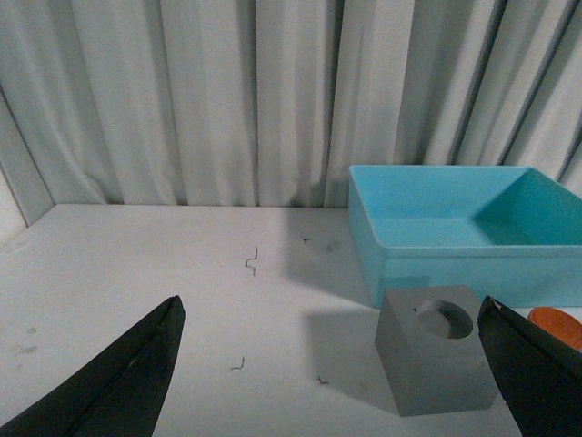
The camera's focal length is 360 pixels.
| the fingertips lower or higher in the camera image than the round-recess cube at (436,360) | higher |
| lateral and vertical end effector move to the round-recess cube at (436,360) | 11.2 centimeters to the right and 17.8 centimeters down |
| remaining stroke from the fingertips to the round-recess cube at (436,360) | 12.4 centimeters |
